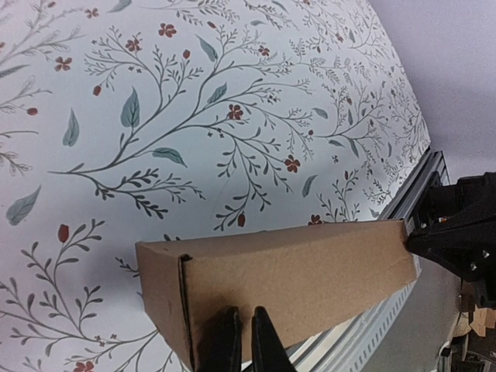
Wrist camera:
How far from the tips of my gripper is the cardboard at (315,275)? The fingertips are 1.7 inches from the cardboard at (315,275).
